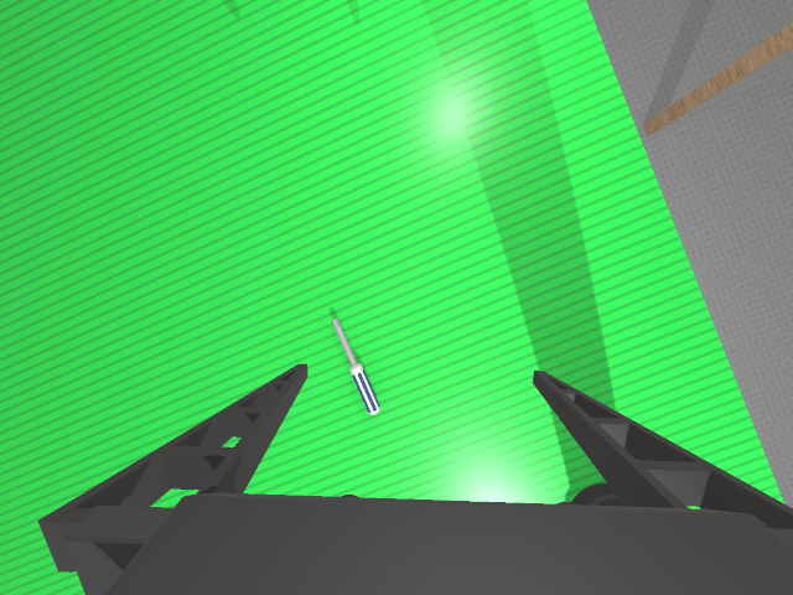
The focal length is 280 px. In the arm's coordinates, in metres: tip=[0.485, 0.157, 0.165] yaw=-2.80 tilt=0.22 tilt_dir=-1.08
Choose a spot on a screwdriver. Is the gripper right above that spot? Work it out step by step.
Screwdriver: at (358, 374)
Going straight down, the gripper lands at: (412, 317)
Offset right in the image ~ -0.062 m
Offset up in the image ~ -0.066 m
Image right, in the arm's axes = (cos(yaw), sin(yaw)) = (cos(-2.80), sin(-2.80)) = (-0.942, -0.335)
Image up, in the arm's axes = (-sin(yaw), cos(yaw)) = (0.335, -0.942)
Move = offset right * image right + offset up * image up = -0.062 * (-0.942, -0.335) + (-0.066) * (0.335, -0.942) = (0.036, 0.083) m
Target = tip + move = (0.485, 0.157) + (0.036, 0.083) = (0.521, 0.240) m
Distance to move = sqrt(0.036**2 + 0.083**2) = 0.090 m
Lined up (within 0.02 m)? 0.090 >= 0.02, so no
